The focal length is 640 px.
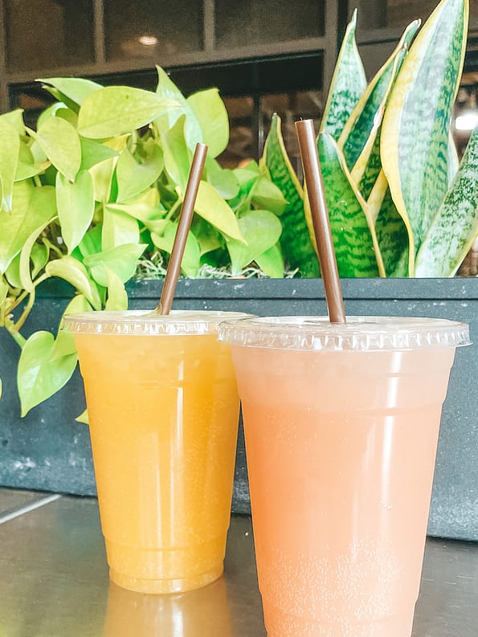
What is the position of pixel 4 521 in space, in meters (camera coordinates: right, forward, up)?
(-0.23, 0.60, -0.20)

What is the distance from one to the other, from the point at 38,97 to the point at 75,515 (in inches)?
90.2

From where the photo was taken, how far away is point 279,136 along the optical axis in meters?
0.64

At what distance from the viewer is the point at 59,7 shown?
7.80 feet

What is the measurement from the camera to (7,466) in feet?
2.24

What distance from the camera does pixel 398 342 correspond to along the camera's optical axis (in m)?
0.33

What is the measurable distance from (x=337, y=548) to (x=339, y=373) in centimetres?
10

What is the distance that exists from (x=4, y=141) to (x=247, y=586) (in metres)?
0.39

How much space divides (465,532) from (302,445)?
28 cm

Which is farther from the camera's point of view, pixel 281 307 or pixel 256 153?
pixel 256 153

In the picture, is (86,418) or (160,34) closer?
(86,418)

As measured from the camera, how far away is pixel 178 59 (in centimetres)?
214

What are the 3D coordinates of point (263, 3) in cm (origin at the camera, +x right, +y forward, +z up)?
(8, 209, 101)

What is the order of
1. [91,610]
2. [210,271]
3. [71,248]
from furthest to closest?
[210,271] > [71,248] > [91,610]

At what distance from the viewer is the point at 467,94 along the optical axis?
236 cm

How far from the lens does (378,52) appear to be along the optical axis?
200 cm

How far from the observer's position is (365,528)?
35 cm

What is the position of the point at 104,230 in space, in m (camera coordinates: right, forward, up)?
(-0.12, 0.58, 0.08)

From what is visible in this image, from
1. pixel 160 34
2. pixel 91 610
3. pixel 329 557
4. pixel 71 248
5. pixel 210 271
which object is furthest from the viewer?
pixel 160 34

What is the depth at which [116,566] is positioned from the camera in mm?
475

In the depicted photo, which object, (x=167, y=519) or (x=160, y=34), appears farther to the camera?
(x=160, y=34)

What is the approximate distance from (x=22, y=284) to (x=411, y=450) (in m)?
0.35

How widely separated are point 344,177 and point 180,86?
6.48ft
